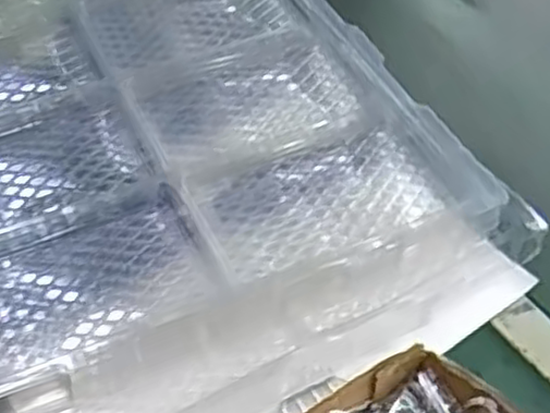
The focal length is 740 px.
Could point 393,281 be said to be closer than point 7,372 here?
No

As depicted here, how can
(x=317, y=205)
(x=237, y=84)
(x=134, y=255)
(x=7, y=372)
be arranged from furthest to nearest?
(x=237, y=84), (x=317, y=205), (x=134, y=255), (x=7, y=372)

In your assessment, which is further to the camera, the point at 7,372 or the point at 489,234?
the point at 489,234

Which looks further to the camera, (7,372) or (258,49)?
(258,49)

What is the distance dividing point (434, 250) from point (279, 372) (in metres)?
0.15

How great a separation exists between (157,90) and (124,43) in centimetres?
6.7

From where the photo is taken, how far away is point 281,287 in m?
0.51

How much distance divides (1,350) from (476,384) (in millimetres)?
303

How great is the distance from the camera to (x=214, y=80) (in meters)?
0.62

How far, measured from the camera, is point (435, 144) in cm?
62.1

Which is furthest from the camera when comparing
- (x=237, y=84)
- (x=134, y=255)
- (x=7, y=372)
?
(x=237, y=84)

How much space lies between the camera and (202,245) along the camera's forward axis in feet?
1.75

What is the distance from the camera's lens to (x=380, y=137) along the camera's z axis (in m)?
0.62

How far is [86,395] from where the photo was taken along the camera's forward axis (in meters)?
0.48

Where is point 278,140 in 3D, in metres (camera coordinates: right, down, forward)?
(0.001, -0.053, 0.596)

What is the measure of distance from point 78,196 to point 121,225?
0.04 m

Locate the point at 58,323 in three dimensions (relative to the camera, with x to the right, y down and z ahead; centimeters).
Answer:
(-14.3, 7.8, 47.7)

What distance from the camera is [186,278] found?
0.51 metres

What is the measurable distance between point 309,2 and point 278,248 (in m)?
0.27

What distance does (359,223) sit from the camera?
56.2 cm

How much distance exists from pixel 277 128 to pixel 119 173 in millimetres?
136

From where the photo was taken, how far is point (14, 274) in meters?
0.49

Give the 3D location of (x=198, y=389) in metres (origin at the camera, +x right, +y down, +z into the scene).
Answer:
(-0.054, 0.125, 0.514)
